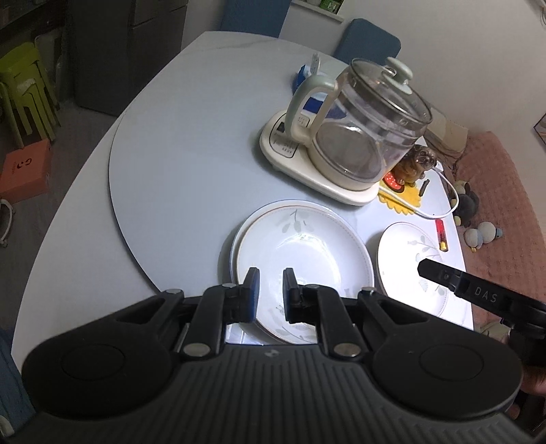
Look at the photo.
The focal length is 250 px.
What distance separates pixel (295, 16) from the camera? 123.6 cm
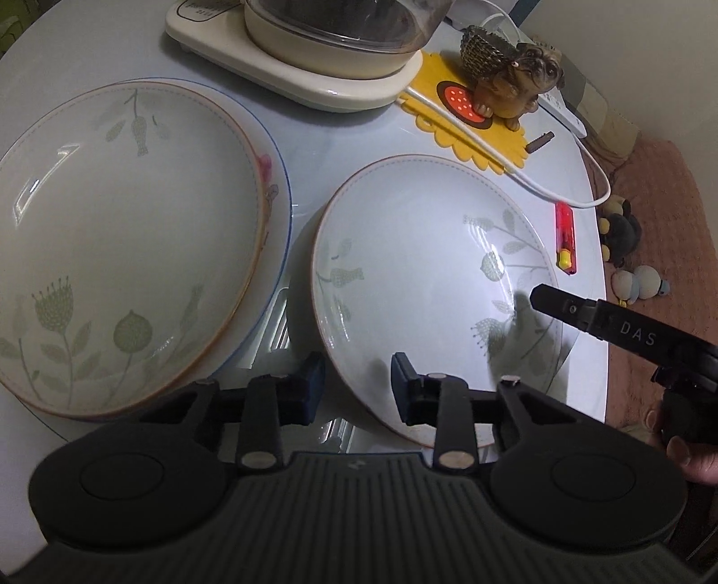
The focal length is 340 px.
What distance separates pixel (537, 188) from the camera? 29.3 cm
